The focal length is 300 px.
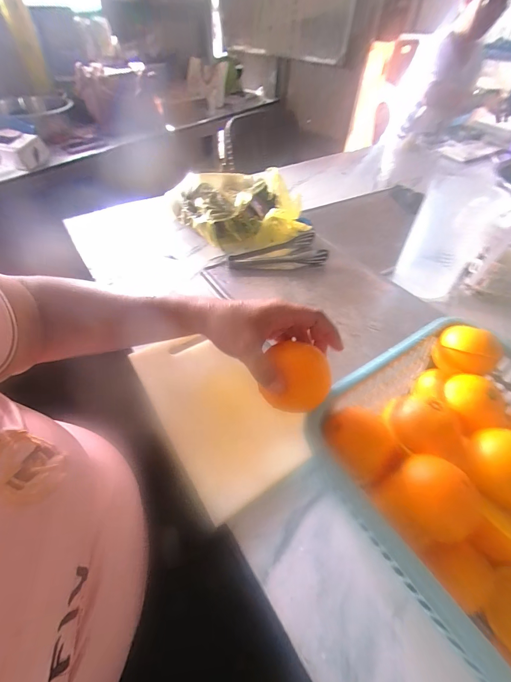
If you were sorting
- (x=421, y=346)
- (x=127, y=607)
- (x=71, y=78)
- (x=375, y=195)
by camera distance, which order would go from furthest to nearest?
(x=71, y=78), (x=375, y=195), (x=421, y=346), (x=127, y=607)

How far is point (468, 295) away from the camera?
66.4cm

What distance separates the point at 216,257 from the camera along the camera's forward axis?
2.351ft

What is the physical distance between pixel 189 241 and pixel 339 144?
210.6 cm

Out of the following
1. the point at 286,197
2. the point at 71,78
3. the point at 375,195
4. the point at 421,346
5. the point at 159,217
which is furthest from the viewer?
the point at 71,78

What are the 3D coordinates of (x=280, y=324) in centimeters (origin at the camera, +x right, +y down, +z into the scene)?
(2.5, -1.7, 30.2)

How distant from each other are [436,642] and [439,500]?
15.8 cm

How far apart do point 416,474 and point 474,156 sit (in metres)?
1.562

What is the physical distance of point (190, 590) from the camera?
1.835ft

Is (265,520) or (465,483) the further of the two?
(265,520)

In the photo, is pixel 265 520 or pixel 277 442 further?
pixel 277 442

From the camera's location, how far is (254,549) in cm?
34.7

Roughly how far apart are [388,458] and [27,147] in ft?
4.646

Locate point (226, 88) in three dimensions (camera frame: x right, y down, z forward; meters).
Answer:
(-0.184, -1.605, 1.921)

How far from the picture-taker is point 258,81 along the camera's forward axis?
2.146 metres

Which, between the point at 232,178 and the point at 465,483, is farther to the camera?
the point at 232,178

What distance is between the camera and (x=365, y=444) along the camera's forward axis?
12.43 inches

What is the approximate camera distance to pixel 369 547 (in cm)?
34.6

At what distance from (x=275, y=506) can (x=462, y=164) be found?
1.494 m

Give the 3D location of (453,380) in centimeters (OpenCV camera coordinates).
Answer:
(23.9, 4.7, 36.5)

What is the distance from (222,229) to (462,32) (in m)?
1.768

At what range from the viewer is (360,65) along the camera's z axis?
2.099 m

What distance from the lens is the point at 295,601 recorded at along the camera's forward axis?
0.319 metres
